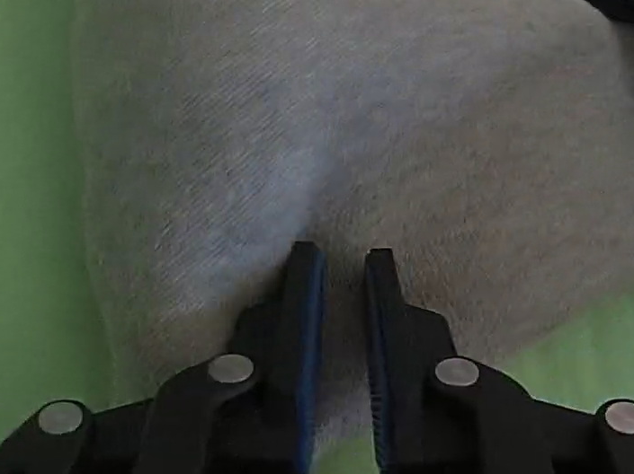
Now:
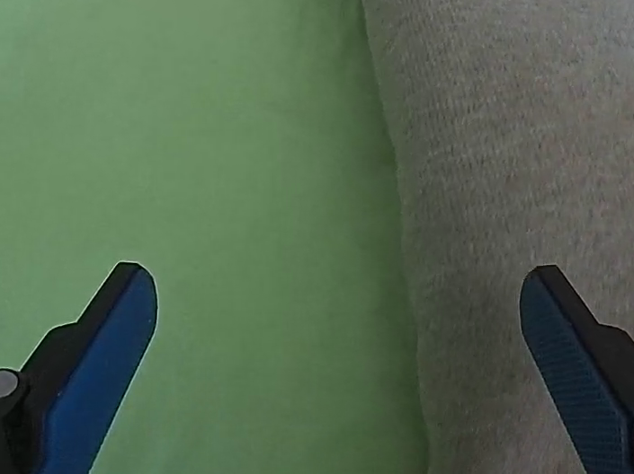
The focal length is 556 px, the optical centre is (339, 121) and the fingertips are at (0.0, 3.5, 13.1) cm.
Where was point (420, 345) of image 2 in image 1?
[89, 182]
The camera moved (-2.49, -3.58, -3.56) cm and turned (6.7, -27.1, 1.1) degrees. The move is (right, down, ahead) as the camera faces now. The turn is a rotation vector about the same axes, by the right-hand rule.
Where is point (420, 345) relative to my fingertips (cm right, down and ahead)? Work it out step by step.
In image 1: (89, 182)
Lens distortion: too large to triangulate
Estimated depth ≈ 14.2 cm
Right of the camera ≈ 2.2 cm
Down from the camera ≈ 6.1 cm
From the fingertips = (right, down, depth) − fingertips = (2.2, 6.1, 14.2) − (0.0, 3.5, 13.1) = (2.2, 2.6, 1.1) cm
If I closed now, would that point be between the fingertips? no
